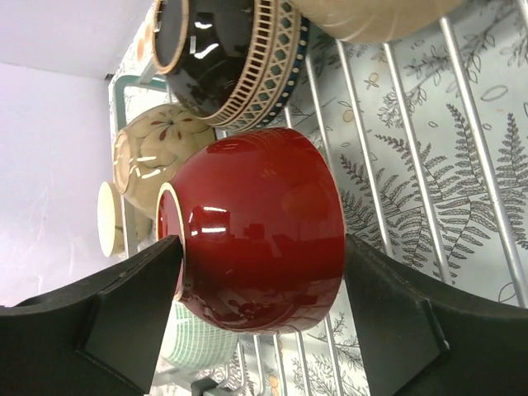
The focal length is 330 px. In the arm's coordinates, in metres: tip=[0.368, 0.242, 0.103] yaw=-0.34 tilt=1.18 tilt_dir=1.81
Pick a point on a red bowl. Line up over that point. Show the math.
Red bowl: pixel (256, 223)
Where the gripper would land: (261, 243)
Gap right in the image ≈ 0.013 m
Gap up in the image ≈ 0.010 m
Image right, in the arm's axes = (cos(yaw), sin(yaw)) = (cos(-0.34), sin(-0.34)) = (0.943, -0.333)
Image up, in the arm's axes = (-sin(yaw), cos(yaw)) = (0.333, 0.943)
Move = gap right × image right + gap up × image up = 0.013 × (0.943, -0.333) + 0.010 × (0.333, 0.943) = (0.016, 0.005) m
New position = tip + move = (0.368, 0.242) + (0.016, 0.005) = (0.384, 0.247) m
Length of the move = √(0.016² + 0.005²) = 0.017 m
Lined up already (within 0.02 m)? 0.017 < 0.02, so yes
